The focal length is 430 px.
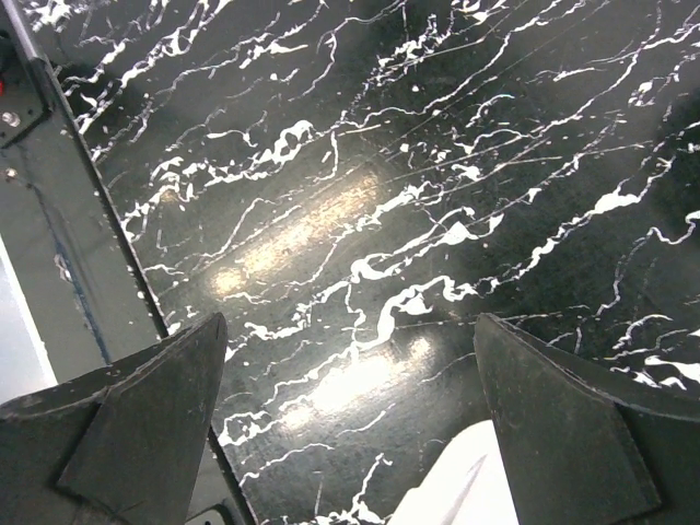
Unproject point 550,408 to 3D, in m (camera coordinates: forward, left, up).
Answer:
(0.092, -0.043, -0.031)

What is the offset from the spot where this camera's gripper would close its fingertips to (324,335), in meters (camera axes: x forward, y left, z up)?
(0.193, 0.022, -0.035)

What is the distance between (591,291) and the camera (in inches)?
11.65

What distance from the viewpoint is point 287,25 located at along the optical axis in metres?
0.375

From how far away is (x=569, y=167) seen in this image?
1.005 feet

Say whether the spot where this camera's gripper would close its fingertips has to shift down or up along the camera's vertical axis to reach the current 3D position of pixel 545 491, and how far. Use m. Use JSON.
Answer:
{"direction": "down", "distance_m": 0.031}

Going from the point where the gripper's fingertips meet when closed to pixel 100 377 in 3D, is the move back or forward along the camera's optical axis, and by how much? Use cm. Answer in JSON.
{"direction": "back", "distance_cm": 5.9}

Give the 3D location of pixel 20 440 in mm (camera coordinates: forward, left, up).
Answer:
(57, 45, -23)

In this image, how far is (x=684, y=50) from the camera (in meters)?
0.294

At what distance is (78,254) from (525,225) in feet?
1.324

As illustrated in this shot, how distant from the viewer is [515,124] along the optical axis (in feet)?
1.046

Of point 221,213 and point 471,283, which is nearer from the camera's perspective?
point 471,283

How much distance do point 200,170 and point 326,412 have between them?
23.8 centimetres

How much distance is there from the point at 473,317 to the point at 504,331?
19.9 cm

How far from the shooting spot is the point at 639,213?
0.292 metres

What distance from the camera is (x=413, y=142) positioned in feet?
1.106

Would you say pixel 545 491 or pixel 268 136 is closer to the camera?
pixel 545 491

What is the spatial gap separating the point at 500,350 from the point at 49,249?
45.2 cm

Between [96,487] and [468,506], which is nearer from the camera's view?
[96,487]

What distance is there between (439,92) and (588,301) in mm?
192

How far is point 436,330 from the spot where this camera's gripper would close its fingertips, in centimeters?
18.5

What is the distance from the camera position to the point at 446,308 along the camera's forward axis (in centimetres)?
32.0

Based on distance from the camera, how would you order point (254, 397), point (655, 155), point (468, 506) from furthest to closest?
point (254, 397) > point (655, 155) > point (468, 506)

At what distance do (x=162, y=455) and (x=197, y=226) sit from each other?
12.09 inches

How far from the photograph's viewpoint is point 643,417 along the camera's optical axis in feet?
0.207

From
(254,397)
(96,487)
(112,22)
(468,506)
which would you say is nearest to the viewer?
(96,487)

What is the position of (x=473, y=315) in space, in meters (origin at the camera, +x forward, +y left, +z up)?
(0.315, -0.087, -0.036)
